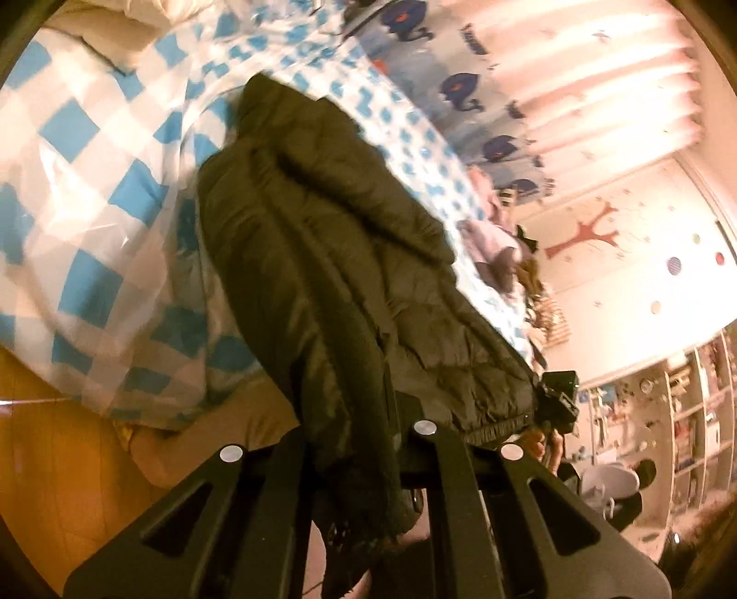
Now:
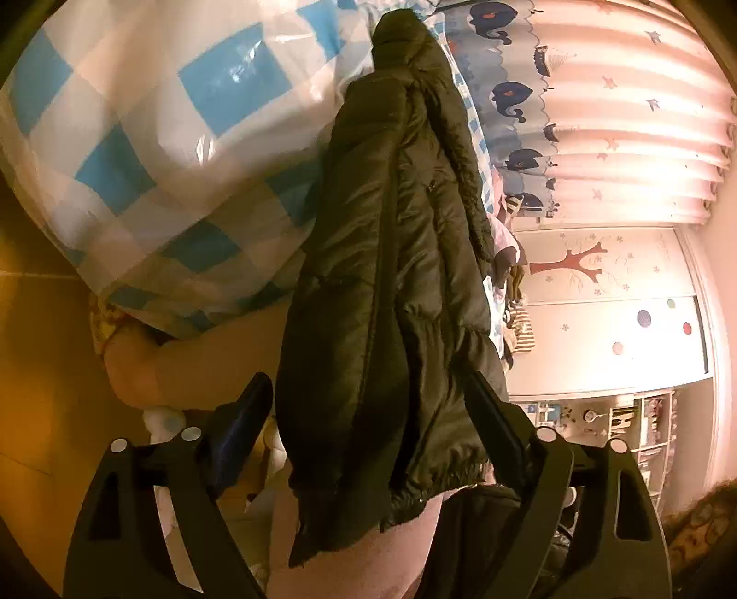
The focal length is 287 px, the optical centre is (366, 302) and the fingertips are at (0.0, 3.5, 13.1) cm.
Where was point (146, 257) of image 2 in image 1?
[118, 392]
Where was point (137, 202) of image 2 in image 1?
[92, 365]
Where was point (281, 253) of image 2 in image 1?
[197, 373]
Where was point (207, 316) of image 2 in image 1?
[186, 415]
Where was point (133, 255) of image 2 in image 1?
[108, 393]
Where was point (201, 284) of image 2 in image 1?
[166, 399]
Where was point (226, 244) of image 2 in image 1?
[160, 376]
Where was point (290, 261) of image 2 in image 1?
[210, 376]
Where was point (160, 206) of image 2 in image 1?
[104, 366]
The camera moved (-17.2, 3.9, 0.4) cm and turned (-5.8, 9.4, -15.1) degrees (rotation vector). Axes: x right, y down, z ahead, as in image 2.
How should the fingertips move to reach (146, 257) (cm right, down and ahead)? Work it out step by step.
Same point in image 1: (118, 392)
Lens distortion: too large to triangulate
Estimated depth ≈ 18.8 cm
Right of the camera ≈ -18.7 cm
Down from the camera ≈ -3.8 cm
Offset = (right, down, depth) − fingertips = (-18.7, -3.8, 18.8) − (0.0, 3.5, 13.1) = (-18.7, -7.3, 5.7) cm
Between the fingers? no
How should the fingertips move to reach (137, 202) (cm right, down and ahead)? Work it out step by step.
Same point in image 1: (92, 365)
Lens distortion: too large to triangulate
Estimated depth ≈ 13.9 cm
Right of the camera ≈ -15.6 cm
Down from the camera ≈ -6.8 cm
Offset = (right, down, depth) − fingertips = (-15.6, -6.8, 13.9) − (0.0, 3.5, 13.1) = (-15.6, -10.3, 0.8) cm
Between the fingers? no
